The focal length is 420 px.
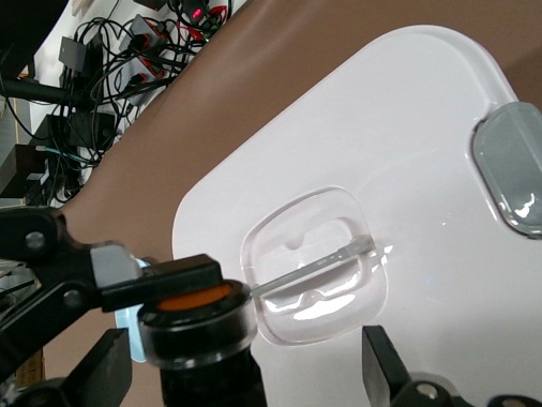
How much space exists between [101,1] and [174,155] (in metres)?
0.58

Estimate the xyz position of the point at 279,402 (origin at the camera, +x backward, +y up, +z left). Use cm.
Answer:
(-31.7, -14.9, -0.6)

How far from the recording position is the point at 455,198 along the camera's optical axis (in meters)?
0.22

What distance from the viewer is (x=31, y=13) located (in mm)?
801

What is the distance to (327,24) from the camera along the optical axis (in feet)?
1.57

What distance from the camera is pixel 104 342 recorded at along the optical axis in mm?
140

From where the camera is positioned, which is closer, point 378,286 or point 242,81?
point 378,286

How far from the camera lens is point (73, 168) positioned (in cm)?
105.5

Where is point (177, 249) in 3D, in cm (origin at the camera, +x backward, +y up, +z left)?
(-41.5, -4.5, 9.3)

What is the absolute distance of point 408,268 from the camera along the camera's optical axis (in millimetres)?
242

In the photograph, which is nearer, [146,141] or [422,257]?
[422,257]

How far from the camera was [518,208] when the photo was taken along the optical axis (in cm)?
19.7

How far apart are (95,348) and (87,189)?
37.73 inches

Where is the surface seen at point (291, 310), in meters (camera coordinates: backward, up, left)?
(-0.311, -0.079, -0.015)

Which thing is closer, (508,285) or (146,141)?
(508,285)

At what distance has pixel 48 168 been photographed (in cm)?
111.4

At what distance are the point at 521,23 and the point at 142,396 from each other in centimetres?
82.1

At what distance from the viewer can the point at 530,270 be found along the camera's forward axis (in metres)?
0.20

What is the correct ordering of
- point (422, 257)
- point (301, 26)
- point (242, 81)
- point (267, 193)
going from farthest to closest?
point (242, 81)
point (301, 26)
point (267, 193)
point (422, 257)

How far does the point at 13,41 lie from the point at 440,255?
988 mm

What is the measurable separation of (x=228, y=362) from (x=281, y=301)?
177mm

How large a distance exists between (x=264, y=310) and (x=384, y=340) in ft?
0.67

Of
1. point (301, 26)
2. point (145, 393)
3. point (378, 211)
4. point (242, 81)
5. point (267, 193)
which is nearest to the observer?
point (378, 211)
